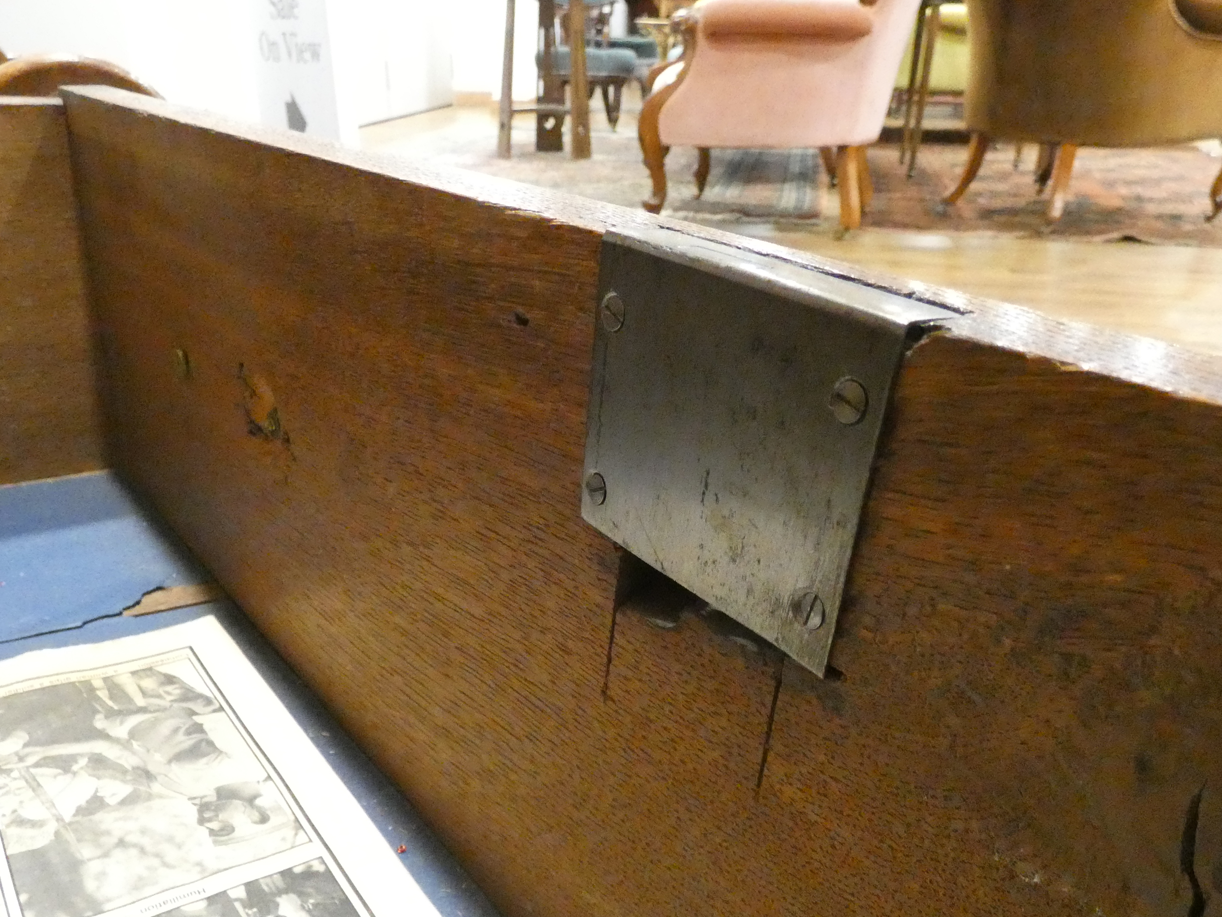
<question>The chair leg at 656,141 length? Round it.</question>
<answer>0.2 m</answer>
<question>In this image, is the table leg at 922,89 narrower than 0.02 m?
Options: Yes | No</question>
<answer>No</answer>
